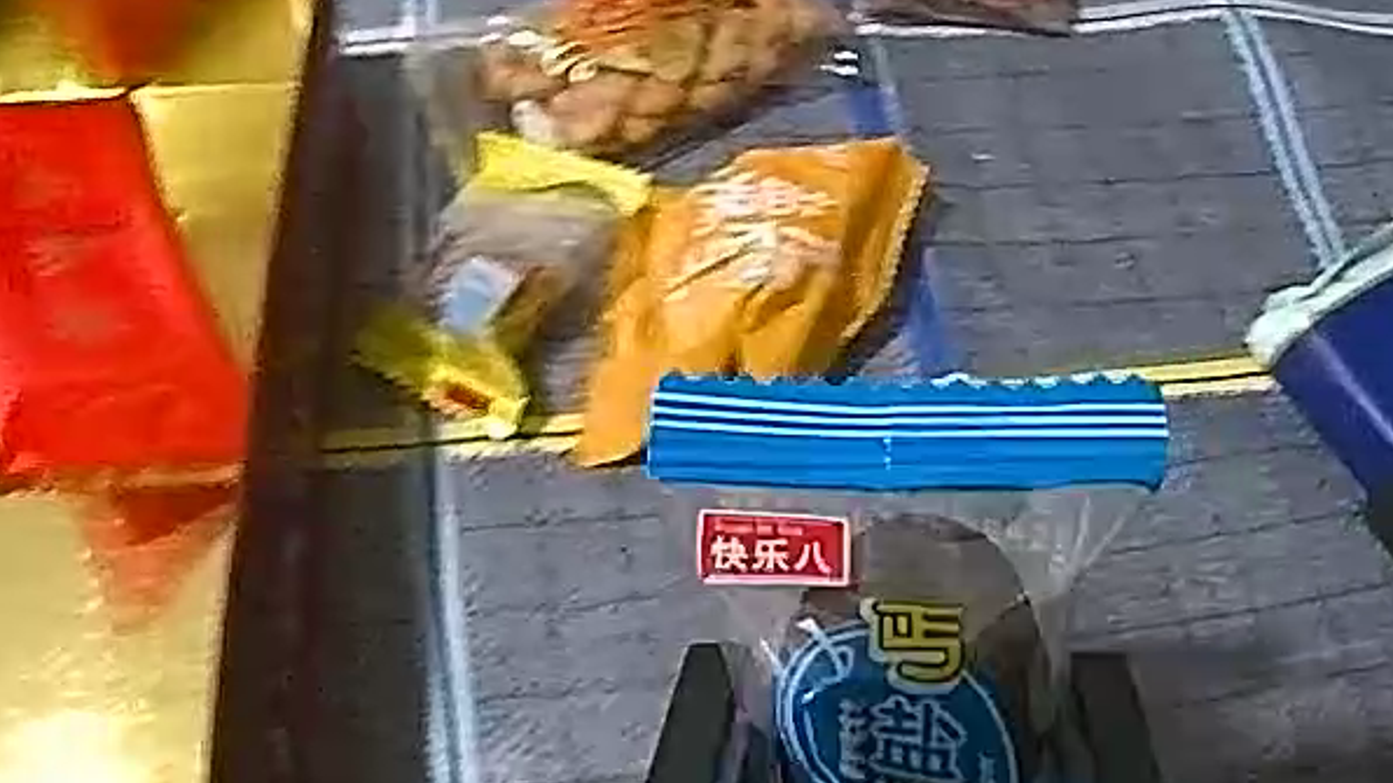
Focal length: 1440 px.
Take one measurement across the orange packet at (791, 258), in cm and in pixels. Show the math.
Actual size ≈ 7.3 cm
Endpoints: (594, 346), (921, 202)
Size in pixels = √((921 - 594)² + (346 - 202)²) = 357 px
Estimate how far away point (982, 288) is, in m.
0.310
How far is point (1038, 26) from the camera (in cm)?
35.5
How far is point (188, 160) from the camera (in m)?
0.292
